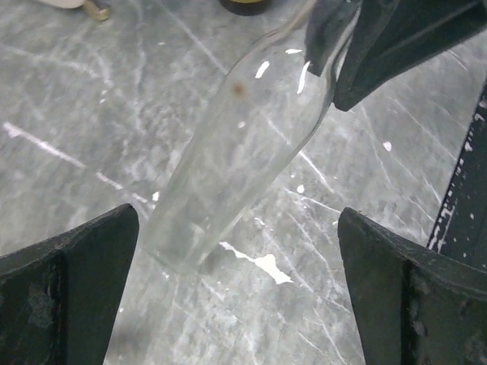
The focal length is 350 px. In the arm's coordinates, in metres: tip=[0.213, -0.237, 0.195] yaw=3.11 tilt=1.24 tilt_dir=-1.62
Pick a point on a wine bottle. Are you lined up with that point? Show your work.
Wine bottle: at (270, 103)
Spot straight below the gripper: (234, 261)
Offset right in the picture ≈ 0.014 m
Offset up in the picture ≈ 0.051 m
Picture right, in the arm's axes = (cos(yaw), sin(yaw)) = (cos(3.11), sin(3.11)) = (-1.000, 0.032)
Picture up, in the arm's axes = (-sin(yaw), cos(yaw)) = (-0.032, -1.000)
Move = offset right * picture right + offset up * picture up = 0.014 * (-1.000, 0.032) + 0.051 * (-0.032, -1.000) = (-0.016, -0.051) m
New position = tip + move = (0.213, -0.237) + (-0.016, -0.051) = (0.197, -0.288) m
Distance to move = sqrt((-0.016)^2 + (-0.051)^2) = 0.053 m
Lined up (within 0.02 m)? 0.053 >= 0.02, so no
